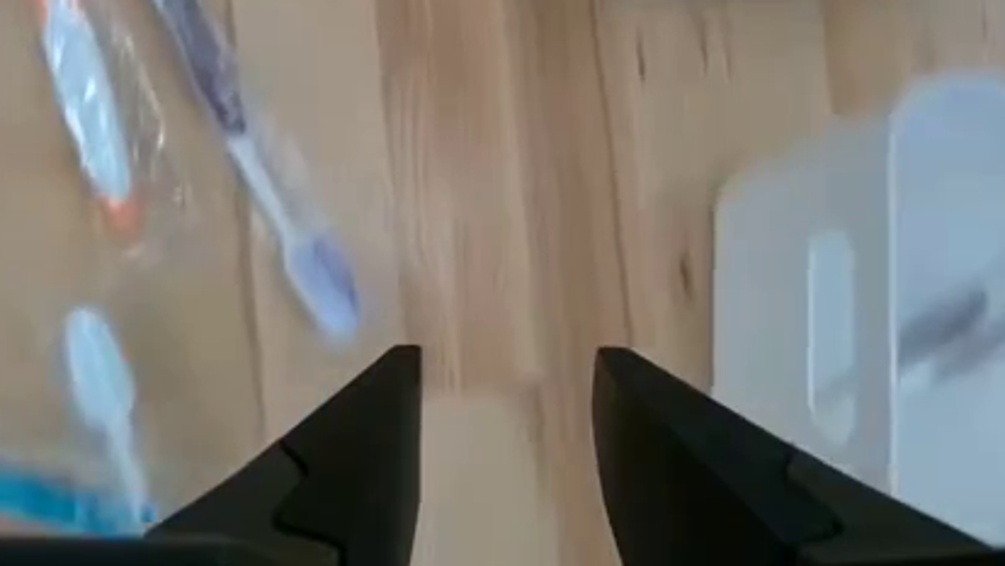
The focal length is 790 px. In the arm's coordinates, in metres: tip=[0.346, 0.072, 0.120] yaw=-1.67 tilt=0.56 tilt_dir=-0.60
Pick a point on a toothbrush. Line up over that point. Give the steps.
Toothbrush: at (319, 268)
Going straight down, the gripper lands at: (342, 357)
Error right in the picture: about -0.009 m
Error up in the picture: about 0.025 m
Picture right, in the arm's axes = (cos(yaw), sin(yaw)) = (cos(-1.67), sin(-1.67)) = (-0.099, -0.995)
Picture up, in the arm's axes = (-sin(yaw), cos(yaw)) = (0.995, -0.099)
Move = error right * picture right + error up * picture up = -0.009 * (-0.099, -0.995) + 0.025 * (0.995, -0.099) = (0.026, 0.006) m
New position = tip + move = (0.346, 0.072) + (0.026, 0.006) = (0.372, 0.078) m
Length of the move = sqrt(0.026^2 + 0.006^2) = 0.027 m
Lined up before the move (within 0.02 m)? 0.027 >= 0.02, so no
